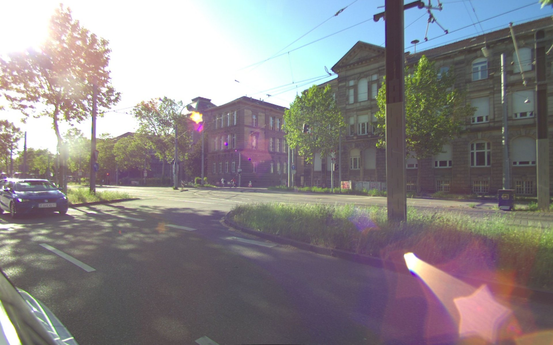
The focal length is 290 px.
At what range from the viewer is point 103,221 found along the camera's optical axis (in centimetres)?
991

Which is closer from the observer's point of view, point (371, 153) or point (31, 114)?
point (31, 114)

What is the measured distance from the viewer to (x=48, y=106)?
22093mm

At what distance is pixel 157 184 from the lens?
57.4m

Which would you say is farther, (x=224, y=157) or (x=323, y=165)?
(x=224, y=157)

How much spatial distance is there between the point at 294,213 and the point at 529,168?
29871 millimetres

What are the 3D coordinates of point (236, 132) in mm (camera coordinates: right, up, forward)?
(-6990, 7449, 56531)

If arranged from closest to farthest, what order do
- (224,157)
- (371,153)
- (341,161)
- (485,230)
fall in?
(485,230), (371,153), (341,161), (224,157)

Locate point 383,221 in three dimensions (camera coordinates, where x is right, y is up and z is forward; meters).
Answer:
(2.94, -1.27, 7.57)

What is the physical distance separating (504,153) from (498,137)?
165 cm

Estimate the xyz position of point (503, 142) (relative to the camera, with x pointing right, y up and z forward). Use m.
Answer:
(19.33, 2.36, 24.04)

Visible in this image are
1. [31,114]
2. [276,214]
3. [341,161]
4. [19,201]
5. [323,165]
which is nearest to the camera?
[276,214]

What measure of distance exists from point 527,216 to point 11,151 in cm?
7061

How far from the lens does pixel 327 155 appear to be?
35.9m

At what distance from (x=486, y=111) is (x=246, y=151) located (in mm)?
38541

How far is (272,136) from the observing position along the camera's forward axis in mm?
62746

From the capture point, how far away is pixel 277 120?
64933 millimetres

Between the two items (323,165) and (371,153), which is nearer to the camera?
(371,153)

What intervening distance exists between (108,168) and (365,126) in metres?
65.8

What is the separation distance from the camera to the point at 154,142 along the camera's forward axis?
51483 mm

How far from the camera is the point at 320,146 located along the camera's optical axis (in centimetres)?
3513

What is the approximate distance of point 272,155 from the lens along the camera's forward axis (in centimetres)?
6271

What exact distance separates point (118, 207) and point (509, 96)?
3534cm
